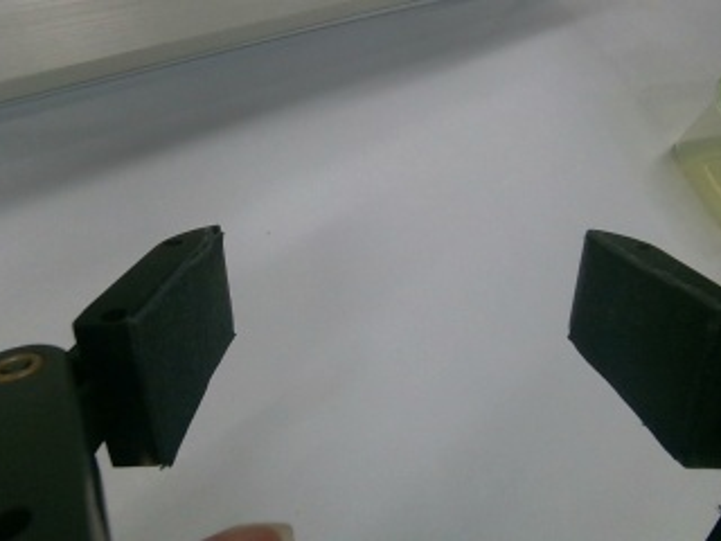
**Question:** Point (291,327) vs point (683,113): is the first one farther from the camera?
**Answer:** Nope

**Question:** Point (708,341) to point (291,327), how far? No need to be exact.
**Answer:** Around 14 centimeters, point to point.

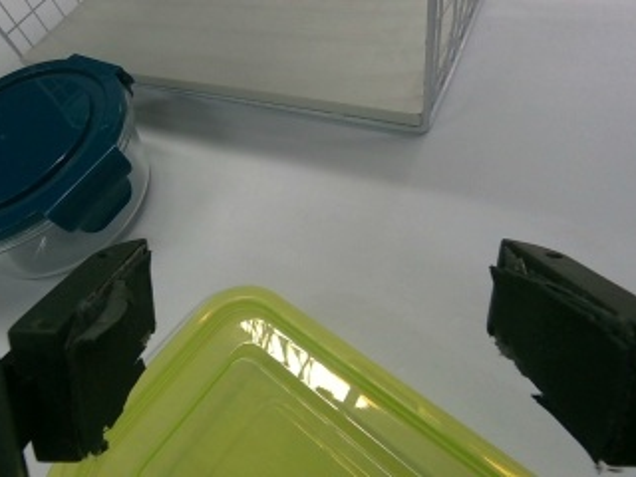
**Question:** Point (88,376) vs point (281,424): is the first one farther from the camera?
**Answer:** Nope

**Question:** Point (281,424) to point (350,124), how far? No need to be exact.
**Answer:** Around 19 centimeters, point to point.

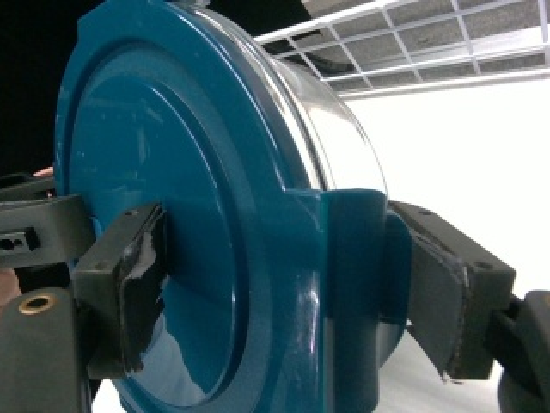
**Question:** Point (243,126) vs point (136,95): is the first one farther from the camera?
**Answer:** Nope

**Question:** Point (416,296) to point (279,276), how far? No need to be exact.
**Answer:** Around 3 centimeters, point to point.

